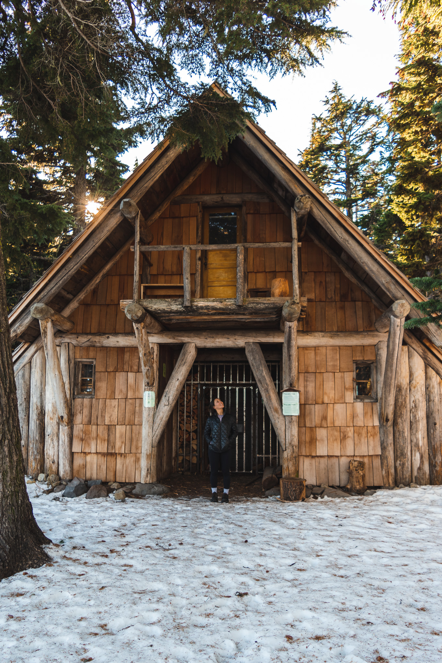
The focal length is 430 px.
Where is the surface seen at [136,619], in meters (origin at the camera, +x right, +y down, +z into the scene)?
(-0.58, 1.97, 2.94)

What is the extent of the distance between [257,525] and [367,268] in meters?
4.27

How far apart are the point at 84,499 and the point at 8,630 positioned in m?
4.53

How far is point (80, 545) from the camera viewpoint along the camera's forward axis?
4.58 metres

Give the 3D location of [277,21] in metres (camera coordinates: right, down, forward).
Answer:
(0.61, -3.33, 4.62)

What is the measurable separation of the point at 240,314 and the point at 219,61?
363 cm

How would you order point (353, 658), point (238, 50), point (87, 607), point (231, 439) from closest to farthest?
point (353, 658) → point (87, 607) → point (238, 50) → point (231, 439)

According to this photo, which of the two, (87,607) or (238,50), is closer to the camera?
(87,607)

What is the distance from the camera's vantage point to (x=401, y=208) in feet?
35.8

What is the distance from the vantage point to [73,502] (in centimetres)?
682

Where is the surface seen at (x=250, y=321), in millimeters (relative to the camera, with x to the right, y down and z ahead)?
(527, -175, 7602)

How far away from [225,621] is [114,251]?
707 centimetres

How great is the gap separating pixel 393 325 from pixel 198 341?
349cm

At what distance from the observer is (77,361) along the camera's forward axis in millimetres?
8516

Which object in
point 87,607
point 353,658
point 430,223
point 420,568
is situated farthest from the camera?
point 430,223

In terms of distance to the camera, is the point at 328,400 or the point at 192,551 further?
the point at 328,400

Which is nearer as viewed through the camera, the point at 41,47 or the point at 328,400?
the point at 41,47

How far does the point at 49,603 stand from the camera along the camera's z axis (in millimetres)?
3158

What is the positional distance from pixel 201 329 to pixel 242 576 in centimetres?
510

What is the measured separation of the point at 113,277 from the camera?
8.62 m

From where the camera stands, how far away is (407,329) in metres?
7.86

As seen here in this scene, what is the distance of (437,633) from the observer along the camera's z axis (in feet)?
8.98

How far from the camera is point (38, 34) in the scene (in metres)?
5.08
